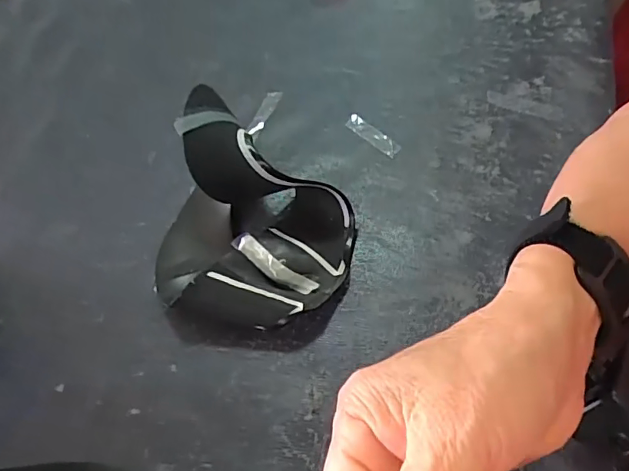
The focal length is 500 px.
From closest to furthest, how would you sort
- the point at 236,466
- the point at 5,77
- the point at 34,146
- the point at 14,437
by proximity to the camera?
the point at 236,466 < the point at 14,437 < the point at 34,146 < the point at 5,77

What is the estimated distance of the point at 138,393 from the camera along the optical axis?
37.5 cm

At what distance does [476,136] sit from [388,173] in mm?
87

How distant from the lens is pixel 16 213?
0.488m

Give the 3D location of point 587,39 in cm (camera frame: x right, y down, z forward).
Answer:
(26.6, -19.0, 46.1)

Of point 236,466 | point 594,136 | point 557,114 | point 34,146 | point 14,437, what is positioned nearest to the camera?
point 594,136

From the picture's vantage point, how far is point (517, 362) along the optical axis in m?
0.149

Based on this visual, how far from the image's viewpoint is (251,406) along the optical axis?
354 millimetres

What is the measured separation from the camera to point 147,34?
587 mm

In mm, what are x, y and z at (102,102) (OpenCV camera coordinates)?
(-209, -133, 538)

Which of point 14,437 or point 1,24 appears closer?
point 14,437

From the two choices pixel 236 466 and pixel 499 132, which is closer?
pixel 236 466

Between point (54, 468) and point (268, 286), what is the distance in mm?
185

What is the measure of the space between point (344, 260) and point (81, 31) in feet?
1.415

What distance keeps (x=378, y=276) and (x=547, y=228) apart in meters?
0.198

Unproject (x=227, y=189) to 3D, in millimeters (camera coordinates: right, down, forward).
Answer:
(-63, -34, 386)

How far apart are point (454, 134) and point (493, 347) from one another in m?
0.321

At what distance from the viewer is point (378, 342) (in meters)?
0.364

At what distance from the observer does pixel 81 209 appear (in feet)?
1.564

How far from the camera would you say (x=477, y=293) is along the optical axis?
1.201ft

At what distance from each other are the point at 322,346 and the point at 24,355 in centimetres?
22.9

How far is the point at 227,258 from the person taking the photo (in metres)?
0.387

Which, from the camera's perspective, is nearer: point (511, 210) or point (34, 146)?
point (511, 210)
